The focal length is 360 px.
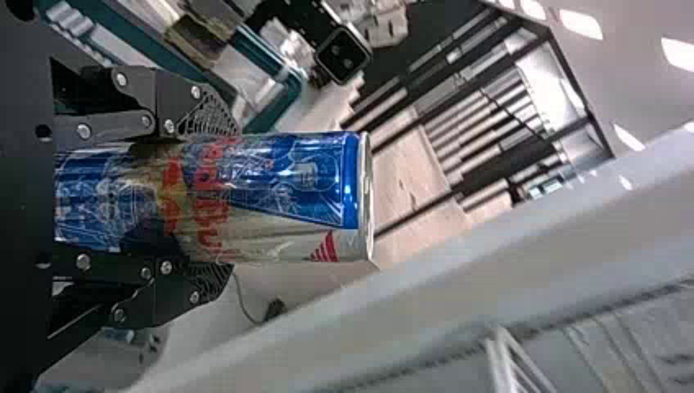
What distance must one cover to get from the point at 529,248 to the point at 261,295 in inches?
53.74

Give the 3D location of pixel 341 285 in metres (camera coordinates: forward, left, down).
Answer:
(1.358, 0.043, 0.347)

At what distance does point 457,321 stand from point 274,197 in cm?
23.4

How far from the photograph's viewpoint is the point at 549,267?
0.26m

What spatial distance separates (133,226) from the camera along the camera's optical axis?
13.6 centimetres

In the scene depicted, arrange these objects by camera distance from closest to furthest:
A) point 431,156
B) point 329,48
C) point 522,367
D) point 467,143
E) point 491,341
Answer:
point 491,341
point 522,367
point 329,48
point 431,156
point 467,143

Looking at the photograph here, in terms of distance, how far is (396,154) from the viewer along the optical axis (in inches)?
91.24

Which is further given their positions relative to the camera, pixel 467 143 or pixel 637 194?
pixel 467 143

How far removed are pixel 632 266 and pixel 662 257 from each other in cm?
1.8

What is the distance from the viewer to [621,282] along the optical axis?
0.846ft

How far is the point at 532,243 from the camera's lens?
0.833 ft

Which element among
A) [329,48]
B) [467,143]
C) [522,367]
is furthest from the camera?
[467,143]

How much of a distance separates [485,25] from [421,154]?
1.63 m

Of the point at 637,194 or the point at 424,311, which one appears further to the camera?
the point at 424,311

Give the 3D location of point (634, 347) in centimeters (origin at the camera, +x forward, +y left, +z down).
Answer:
(29.3, -23.4, 12.8)

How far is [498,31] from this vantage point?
3.527 ft

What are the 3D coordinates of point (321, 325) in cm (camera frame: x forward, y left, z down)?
(34.1, 3.0, 12.5)

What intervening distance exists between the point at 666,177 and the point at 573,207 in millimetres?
52

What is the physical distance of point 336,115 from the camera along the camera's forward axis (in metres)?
1.73

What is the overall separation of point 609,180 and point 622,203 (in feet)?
0.06

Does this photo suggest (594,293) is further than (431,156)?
No

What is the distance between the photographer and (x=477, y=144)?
140.77 inches

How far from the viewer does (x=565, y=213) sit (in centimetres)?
24.3
